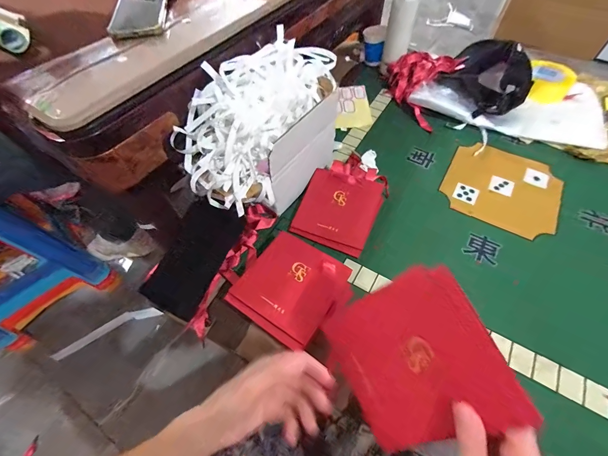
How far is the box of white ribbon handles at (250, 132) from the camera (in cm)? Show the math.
Endpoints: (283, 25), (206, 199)
Real size ≈ 34.5 cm
Apparent size = √((283 - 206)² + (199 - 25)²) = 190 px
Focal length ≈ 290 px
Distance from the camera = focal length × real size / apparent size = 290 × 34.5 / 190 = 52.7 cm
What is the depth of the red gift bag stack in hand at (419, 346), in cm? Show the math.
Endpoints: (404, 271), (503, 434)
Real size ≈ 18.5 cm
Apparent size = √((503 - 404)² + (434 - 271)²) = 191 px
Distance from the camera = focal length × real size / apparent size = 290 × 18.5 / 191 = 28.1 cm
